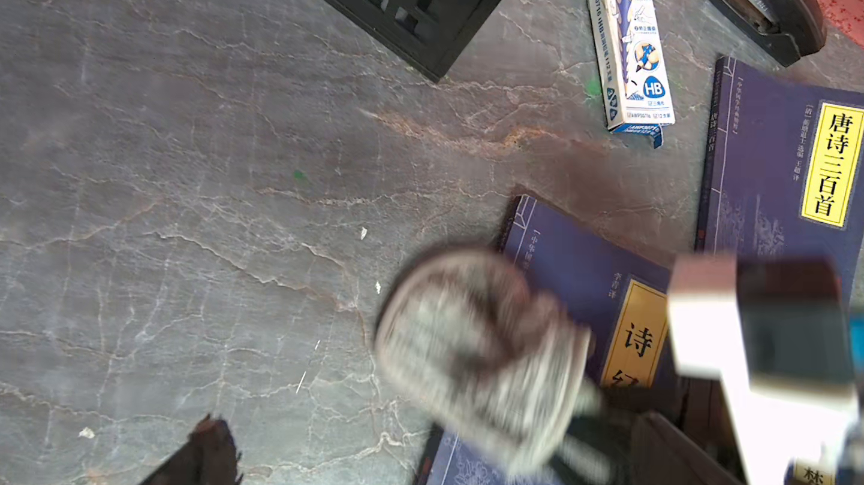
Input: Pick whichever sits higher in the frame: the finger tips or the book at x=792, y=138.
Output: the book at x=792, y=138
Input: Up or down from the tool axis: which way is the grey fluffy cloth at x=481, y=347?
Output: down
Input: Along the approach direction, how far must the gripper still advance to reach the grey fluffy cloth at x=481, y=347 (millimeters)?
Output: around 86 mm
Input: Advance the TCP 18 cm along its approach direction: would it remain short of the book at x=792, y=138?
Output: yes
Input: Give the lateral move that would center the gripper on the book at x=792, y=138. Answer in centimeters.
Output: right by 29.3 cm
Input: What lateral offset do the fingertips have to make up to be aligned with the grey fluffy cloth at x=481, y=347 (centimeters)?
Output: right by 2.3 cm
